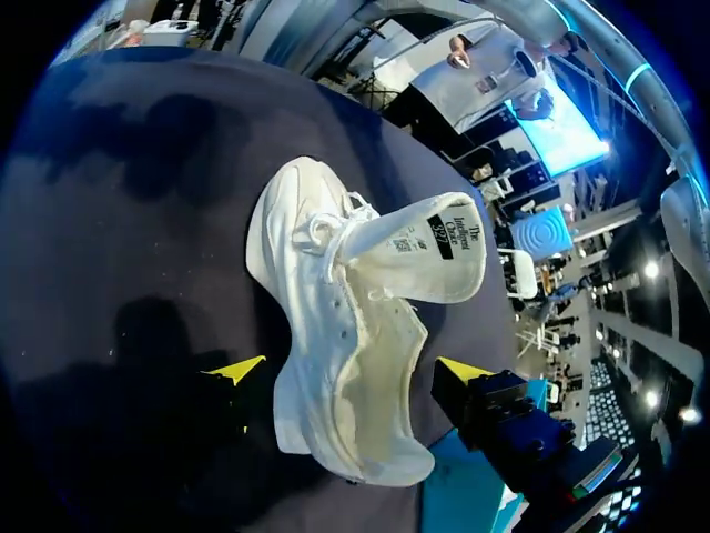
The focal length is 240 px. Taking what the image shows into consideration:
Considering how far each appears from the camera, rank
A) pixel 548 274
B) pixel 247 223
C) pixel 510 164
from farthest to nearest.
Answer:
pixel 548 274 > pixel 510 164 > pixel 247 223

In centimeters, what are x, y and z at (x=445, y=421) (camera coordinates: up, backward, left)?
(-24.7, -31.0, -15.3)

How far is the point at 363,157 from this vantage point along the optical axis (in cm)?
34.5

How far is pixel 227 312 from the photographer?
17.2cm

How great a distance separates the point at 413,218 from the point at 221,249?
16.2 cm

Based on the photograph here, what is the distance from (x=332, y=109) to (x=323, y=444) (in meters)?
0.45

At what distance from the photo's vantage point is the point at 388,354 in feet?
0.54

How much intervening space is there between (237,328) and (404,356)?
133mm

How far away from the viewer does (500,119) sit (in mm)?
1961

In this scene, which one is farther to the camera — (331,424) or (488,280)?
(488,280)

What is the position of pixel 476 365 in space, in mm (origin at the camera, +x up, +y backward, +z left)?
(-195, -412, -257)

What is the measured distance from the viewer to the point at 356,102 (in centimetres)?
39.6

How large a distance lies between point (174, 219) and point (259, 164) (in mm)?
111

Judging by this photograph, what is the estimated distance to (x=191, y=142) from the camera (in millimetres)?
174

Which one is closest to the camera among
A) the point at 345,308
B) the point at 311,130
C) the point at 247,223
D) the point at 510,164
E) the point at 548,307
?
the point at 345,308

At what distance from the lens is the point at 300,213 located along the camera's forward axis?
0.542ft

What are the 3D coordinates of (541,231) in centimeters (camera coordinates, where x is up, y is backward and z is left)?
(52.2, -225.9, -242.8)

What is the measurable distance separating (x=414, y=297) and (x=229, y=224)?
169 millimetres

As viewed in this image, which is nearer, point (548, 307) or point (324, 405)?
point (324, 405)

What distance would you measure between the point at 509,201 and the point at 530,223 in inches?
77.37

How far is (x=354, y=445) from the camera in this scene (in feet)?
0.47

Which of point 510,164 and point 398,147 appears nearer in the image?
point 398,147

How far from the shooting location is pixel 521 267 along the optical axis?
1.39 metres
